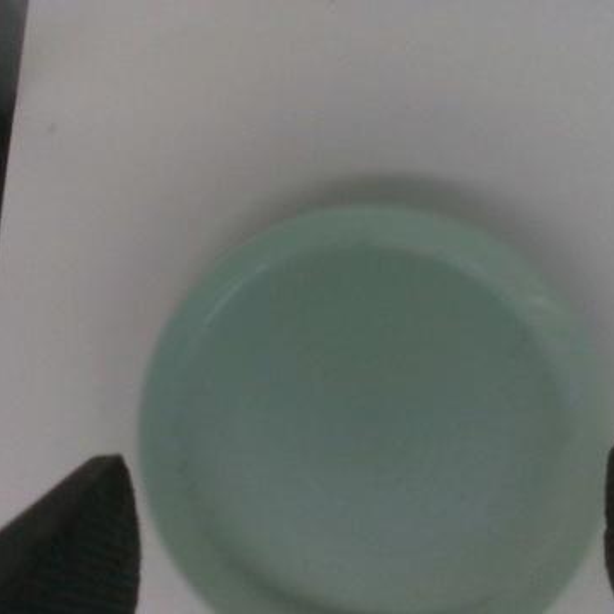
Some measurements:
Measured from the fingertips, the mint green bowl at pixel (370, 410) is 20 cm away.
